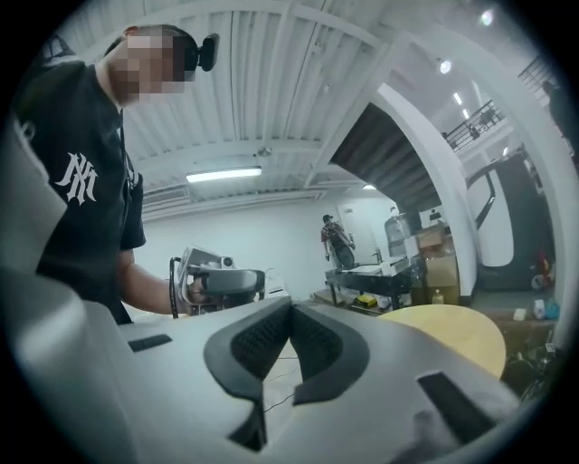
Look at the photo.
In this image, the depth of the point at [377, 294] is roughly 0.85 meters.
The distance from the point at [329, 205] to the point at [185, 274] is 3.91 meters.
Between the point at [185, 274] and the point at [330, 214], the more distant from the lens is the point at [330, 214].
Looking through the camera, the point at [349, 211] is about 3.89 meters away.
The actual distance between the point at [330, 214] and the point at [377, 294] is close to 3.04 meters.
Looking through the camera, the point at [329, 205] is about 3.78 meters away.
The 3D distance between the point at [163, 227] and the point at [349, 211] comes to 5.03 meters.
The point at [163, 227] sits 2.64 meters from the camera.
